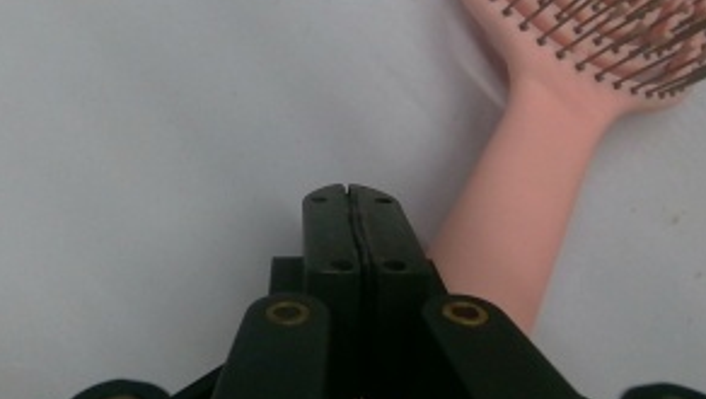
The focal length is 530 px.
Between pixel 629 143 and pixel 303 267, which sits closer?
pixel 303 267

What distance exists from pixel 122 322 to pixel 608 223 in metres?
0.118

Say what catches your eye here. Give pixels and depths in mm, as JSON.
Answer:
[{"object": "brush", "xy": [564, 110], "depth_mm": 109}]

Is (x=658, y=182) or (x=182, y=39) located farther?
(x=658, y=182)

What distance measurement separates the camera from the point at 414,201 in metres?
0.126

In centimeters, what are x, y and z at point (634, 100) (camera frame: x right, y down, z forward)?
(6.7, -2.4, 13.4)

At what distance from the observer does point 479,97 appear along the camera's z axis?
13.5 cm

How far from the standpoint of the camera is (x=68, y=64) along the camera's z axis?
4.40 inches

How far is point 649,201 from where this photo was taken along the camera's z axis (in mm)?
142

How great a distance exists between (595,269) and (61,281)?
124 mm

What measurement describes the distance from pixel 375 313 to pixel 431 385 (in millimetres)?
12

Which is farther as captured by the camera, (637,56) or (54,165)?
(637,56)

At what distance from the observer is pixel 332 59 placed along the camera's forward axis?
0.128 meters

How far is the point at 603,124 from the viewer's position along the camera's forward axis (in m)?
0.113

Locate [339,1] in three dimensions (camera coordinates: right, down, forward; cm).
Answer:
(-0.4, -4.9, 13.1)

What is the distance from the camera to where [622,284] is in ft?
0.445

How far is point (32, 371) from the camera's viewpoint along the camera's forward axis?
98mm

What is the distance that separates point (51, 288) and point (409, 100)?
0.091 meters
